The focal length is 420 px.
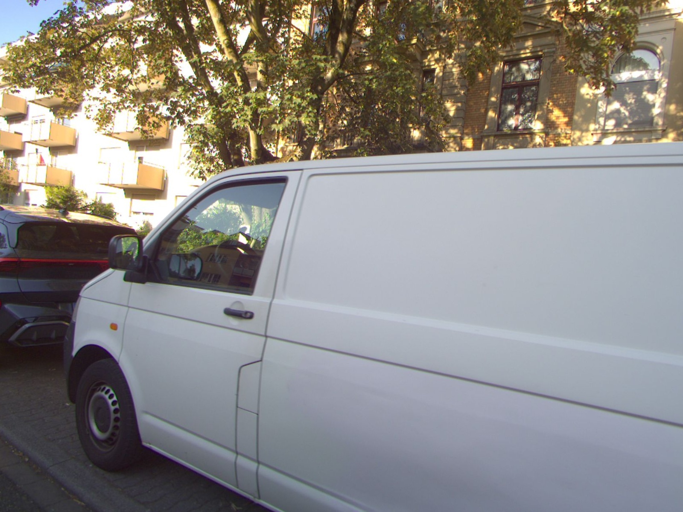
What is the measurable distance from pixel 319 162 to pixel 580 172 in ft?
3.70

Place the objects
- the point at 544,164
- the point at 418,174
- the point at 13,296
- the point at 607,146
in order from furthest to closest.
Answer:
the point at 13,296 → the point at 418,174 → the point at 544,164 → the point at 607,146

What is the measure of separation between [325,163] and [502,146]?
1019 mm

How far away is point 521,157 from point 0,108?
42.3 metres

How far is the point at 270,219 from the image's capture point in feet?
6.82

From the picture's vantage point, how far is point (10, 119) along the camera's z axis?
35.4 metres

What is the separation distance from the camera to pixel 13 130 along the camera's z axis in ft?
117

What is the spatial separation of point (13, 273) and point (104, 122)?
366 inches

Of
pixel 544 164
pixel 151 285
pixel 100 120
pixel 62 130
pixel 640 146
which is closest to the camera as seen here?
pixel 640 146

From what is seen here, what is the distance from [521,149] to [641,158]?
356 mm

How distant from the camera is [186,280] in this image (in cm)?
258

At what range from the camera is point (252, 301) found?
283 centimetres

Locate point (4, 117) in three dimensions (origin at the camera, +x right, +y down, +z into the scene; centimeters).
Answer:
(-2727, -1081, 3598)

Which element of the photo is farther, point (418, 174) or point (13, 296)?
point (13, 296)

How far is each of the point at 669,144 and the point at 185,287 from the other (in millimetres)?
2238

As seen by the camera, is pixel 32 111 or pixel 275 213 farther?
pixel 32 111

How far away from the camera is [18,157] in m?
34.9

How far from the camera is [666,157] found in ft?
3.93

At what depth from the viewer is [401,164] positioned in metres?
1.70

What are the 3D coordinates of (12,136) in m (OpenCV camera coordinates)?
(-24.98, -8.68, 33.65)

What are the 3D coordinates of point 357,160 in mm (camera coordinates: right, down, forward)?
(79, -454, 2101)

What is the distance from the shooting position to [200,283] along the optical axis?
2.56 metres

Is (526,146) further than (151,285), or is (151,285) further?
(151,285)
